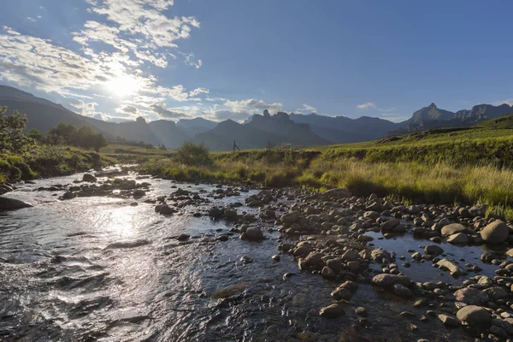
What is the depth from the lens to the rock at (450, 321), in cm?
399.4
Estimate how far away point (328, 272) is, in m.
5.695
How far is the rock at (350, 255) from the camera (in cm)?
636.7
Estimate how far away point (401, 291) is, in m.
4.887
